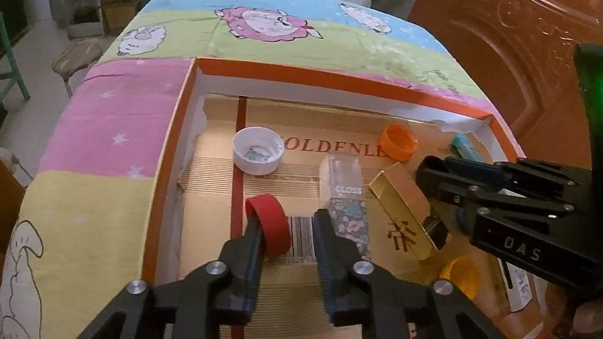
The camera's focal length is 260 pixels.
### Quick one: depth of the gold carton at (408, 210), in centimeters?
13.7cm.

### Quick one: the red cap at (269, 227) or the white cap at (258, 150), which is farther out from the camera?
The white cap.

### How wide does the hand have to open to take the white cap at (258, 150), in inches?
1.2in.

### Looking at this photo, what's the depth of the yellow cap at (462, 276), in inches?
5.0in.

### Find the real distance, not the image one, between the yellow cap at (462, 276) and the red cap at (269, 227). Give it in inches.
5.1in.

